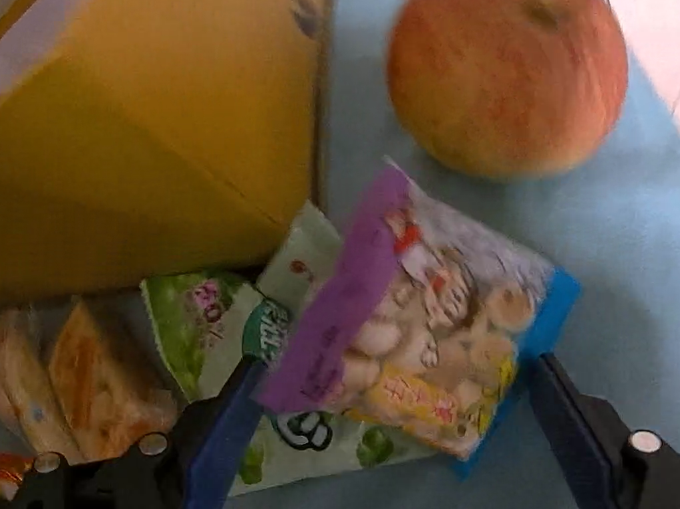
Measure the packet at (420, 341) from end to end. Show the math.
Physical size ≈ 5.8 cm
Endpoints: (378, 422), (483, 225)
Size in pixels = sqrt((483 - 378)^2 + (422 - 225)^2) = 223 px
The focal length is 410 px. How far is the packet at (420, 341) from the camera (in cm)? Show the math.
Distance from the camera = focal length * physical size / size in pixels = 410 * 5.8 / 223 = 10.7 cm
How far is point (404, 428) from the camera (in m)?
0.094
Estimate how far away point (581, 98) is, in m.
0.092
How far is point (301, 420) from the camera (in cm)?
11.3
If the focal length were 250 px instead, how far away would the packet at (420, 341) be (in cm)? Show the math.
Distance from the camera = focal length * physical size / size in pixels = 250 * 5.8 / 223 = 6.5 cm
